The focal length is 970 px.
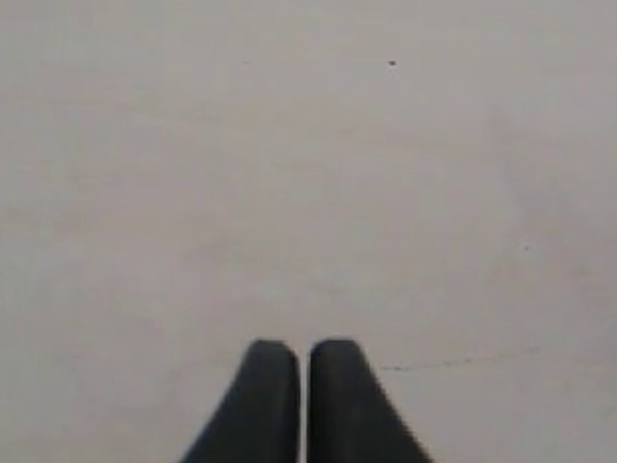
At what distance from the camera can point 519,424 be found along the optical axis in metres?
0.340

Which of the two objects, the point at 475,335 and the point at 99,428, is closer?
the point at 99,428

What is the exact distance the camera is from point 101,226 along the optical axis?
0.392m

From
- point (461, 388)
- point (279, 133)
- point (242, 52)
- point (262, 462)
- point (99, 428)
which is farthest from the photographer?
point (242, 52)

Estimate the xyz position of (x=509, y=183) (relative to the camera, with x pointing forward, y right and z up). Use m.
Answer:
(0.449, 0.093, 0.022)

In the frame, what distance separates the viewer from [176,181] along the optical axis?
1.378ft

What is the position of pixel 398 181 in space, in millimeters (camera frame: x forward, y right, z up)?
(440, 41, 23)

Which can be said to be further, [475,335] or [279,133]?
[279,133]

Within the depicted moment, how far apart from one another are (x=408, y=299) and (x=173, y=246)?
0.095 meters

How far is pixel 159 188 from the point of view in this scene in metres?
0.414

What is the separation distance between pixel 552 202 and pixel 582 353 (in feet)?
0.303

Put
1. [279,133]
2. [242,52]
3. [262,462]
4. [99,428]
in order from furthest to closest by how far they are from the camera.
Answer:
[242,52] > [279,133] > [99,428] > [262,462]

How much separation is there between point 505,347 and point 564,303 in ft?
0.127

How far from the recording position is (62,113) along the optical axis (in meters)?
0.449

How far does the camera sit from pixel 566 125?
49.4cm

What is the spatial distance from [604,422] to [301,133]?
0.192m

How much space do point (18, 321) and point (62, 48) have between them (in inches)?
7.66

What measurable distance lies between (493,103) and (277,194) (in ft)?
0.477

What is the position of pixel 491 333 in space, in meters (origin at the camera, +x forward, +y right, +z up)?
(0.372, 0.069, -0.038)

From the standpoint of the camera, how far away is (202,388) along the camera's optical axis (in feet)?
1.094

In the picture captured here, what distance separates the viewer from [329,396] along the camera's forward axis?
0.102 metres

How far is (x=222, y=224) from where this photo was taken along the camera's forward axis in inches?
15.76

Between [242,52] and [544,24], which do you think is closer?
[242,52]
